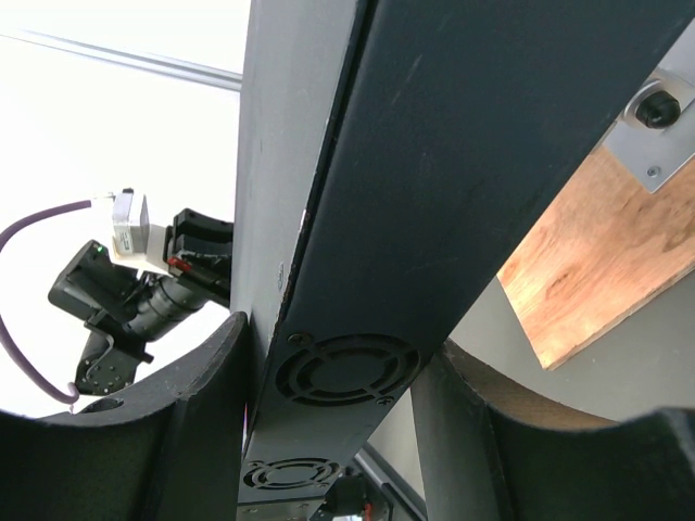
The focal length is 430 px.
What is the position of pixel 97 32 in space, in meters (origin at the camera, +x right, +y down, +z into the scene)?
(-0.481, -0.446, 0.809)

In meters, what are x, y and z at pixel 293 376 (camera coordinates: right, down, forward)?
(-0.013, 0.028, 0.106)

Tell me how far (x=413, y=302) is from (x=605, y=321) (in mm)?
330

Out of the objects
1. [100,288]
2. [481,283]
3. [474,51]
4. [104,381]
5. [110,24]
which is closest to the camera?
[474,51]

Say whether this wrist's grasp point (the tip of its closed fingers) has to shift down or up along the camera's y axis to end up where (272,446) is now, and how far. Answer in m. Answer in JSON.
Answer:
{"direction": "down", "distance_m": 0.040}

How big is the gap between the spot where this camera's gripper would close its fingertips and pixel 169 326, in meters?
0.355

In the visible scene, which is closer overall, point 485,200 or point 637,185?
point 485,200

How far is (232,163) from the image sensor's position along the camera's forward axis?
0.943 m

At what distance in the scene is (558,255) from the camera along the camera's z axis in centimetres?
39.8

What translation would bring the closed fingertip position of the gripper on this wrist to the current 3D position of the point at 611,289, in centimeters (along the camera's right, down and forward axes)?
(22.1, 0.1, 19.7)

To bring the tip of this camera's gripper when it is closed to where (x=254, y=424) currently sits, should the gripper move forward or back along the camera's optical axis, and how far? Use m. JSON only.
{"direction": "back", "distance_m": 0.025}

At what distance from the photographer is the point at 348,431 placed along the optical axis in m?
0.138

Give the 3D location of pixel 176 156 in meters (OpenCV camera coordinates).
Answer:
(-0.364, -0.228, 0.902)

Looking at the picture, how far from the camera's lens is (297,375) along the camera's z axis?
10.6 cm

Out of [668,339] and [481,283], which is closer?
[481,283]

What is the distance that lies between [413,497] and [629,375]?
1.312 feet

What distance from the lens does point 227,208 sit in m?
0.948

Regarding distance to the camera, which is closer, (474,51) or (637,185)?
(474,51)

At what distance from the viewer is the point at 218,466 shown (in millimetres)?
95

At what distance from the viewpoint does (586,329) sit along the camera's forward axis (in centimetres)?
36.5

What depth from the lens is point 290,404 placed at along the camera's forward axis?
0.117 m

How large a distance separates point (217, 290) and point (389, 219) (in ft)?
1.211

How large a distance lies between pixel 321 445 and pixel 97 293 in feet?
1.150

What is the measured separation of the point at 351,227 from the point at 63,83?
3.260ft

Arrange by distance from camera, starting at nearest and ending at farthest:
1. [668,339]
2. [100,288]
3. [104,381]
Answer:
[668,339] < [100,288] < [104,381]

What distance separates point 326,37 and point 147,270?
0.422 m

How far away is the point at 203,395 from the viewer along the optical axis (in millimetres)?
84
